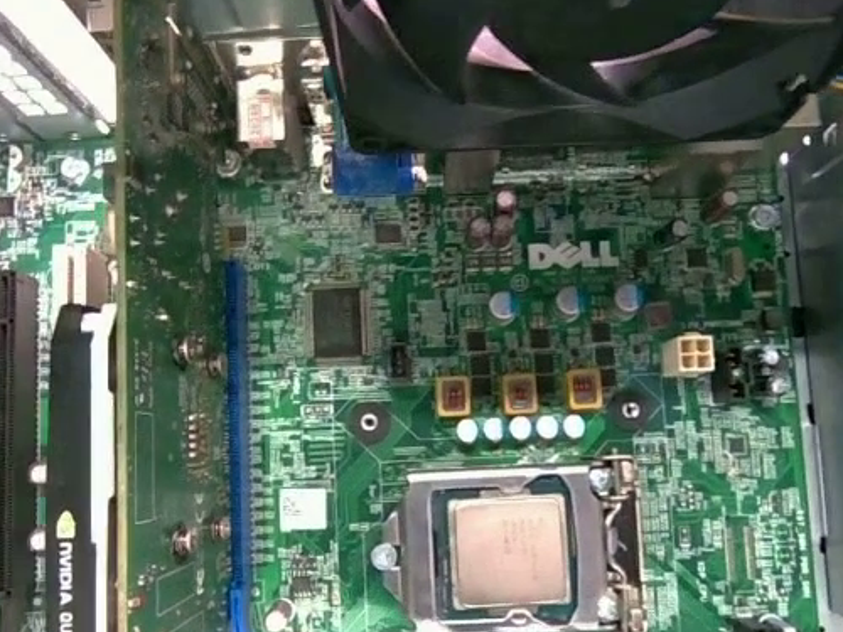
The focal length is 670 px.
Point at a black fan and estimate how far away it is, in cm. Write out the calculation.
Location: (444, 68)
Endpoints: (334, 67), (837, 67)
Size in the image = 837 - 334 = 503 px
Physical size: about 9.3 cm
Depth = focal length * physical size / size in the image = 670 * 9.3 / 503 = 12.4 cm
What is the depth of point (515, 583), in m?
0.18
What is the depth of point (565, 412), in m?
0.19
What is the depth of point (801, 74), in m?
0.13
